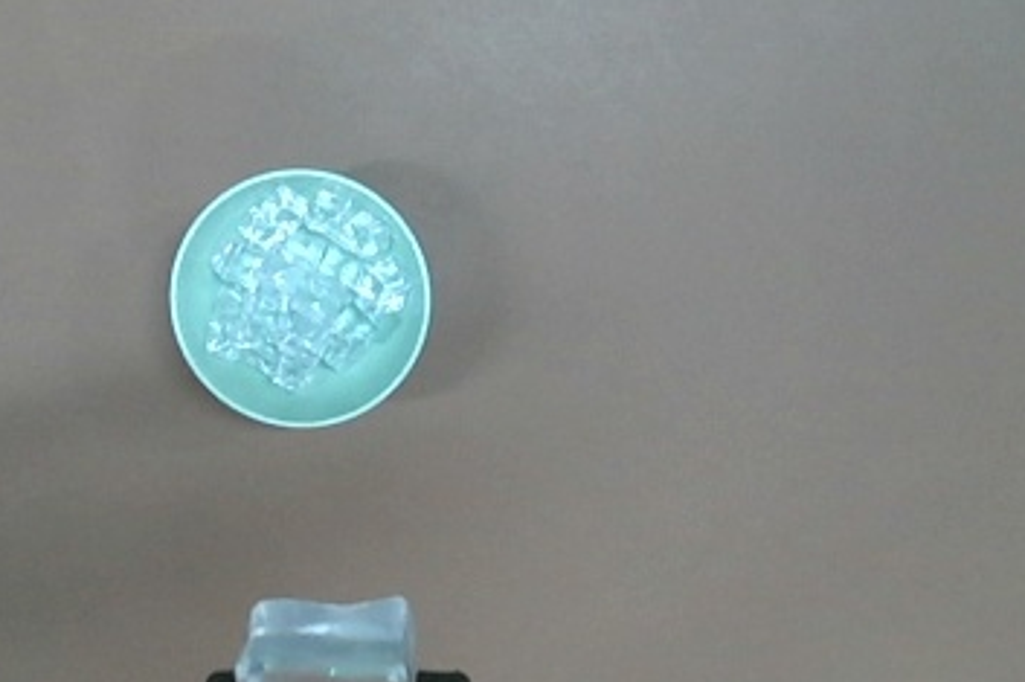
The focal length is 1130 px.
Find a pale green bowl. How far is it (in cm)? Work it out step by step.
Location: (335, 399)
Edge pixels: (208, 206), (393, 391)
Apparent span = √((393 - 208)² + (391 - 206)²) = 262 px
Actual span ≈ 13.6 cm
Distance = focal length · actual span / apparent span = 1130 · 13.6 / 262 = 58.7 cm
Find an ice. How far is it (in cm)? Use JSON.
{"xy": [323, 668], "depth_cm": 14.6}
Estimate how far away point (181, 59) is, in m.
0.612
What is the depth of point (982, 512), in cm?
64.6
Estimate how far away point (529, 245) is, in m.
0.625
